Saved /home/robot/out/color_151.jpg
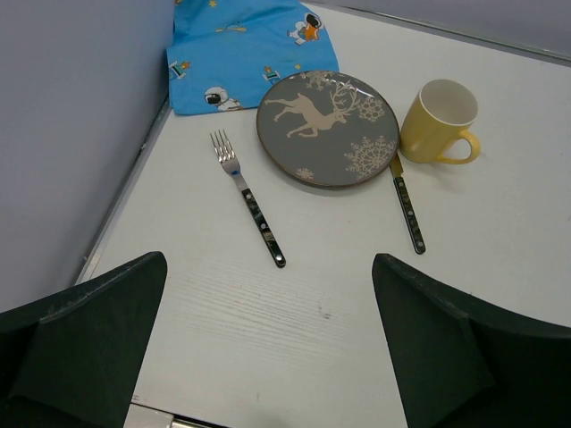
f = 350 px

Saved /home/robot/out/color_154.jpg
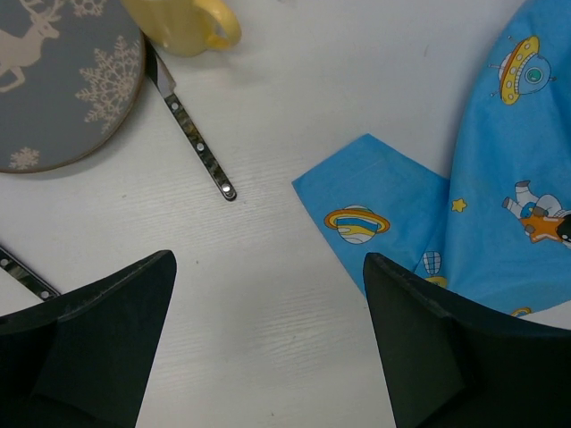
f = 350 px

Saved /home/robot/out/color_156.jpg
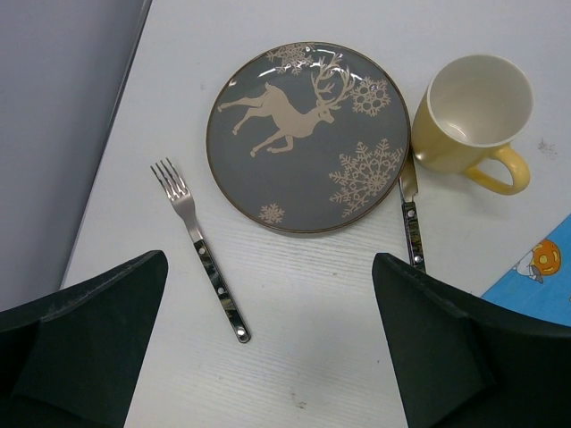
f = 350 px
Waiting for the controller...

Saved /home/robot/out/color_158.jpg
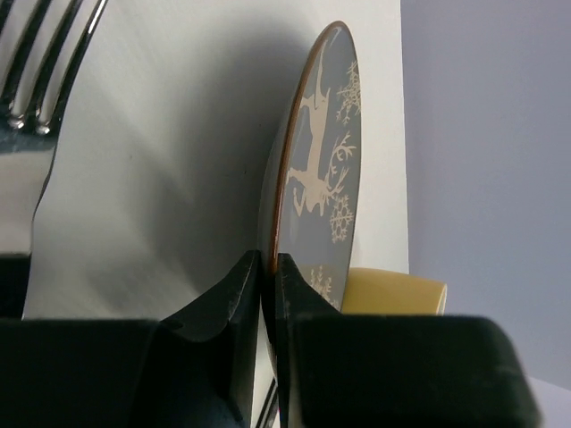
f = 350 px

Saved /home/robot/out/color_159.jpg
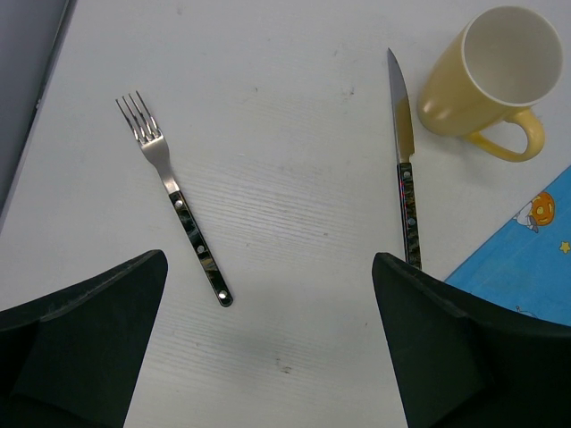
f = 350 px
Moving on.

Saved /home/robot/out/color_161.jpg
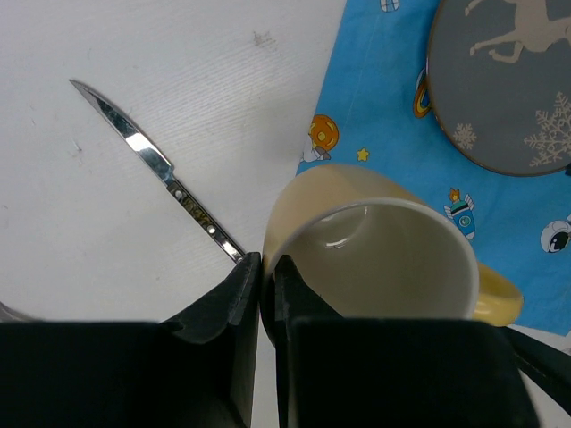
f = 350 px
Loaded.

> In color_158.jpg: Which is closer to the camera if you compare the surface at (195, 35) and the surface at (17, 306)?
surface at (17, 306)
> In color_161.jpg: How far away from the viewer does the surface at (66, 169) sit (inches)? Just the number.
12.6
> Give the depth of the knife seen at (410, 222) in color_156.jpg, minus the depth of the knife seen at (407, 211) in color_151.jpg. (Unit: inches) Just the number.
-5.1
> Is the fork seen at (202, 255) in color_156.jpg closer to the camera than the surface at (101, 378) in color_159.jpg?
no
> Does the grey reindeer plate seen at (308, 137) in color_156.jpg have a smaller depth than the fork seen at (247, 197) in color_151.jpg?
yes
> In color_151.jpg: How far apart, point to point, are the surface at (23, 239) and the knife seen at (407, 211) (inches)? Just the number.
17.7
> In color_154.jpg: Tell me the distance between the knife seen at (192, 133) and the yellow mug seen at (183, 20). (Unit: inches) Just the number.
3.7
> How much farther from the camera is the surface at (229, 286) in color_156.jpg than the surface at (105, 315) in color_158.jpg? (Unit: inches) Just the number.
8.9
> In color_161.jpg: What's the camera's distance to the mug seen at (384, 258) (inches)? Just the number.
7.4
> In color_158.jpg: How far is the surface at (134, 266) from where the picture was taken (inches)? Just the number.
5.7
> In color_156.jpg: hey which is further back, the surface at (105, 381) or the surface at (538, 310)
surface at (538, 310)
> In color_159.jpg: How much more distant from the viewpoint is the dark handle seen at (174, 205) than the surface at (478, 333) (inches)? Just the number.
9.8
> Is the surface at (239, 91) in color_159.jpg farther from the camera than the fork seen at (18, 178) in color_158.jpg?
yes
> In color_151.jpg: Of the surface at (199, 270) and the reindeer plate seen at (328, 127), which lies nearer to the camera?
surface at (199, 270)
